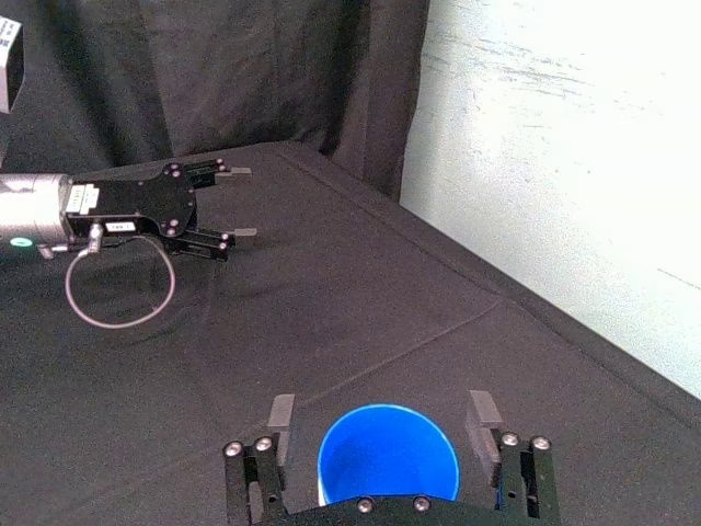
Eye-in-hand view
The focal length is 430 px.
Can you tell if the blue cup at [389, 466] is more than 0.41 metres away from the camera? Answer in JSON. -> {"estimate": false}
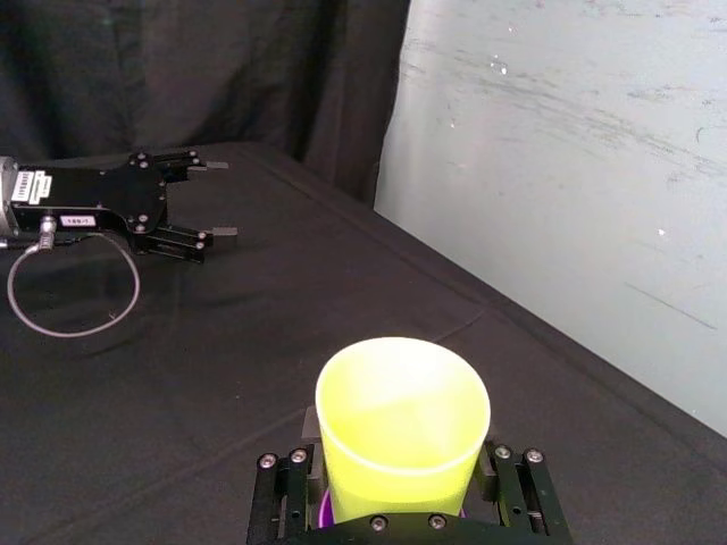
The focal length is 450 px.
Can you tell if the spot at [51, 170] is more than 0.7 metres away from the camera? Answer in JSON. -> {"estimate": false}
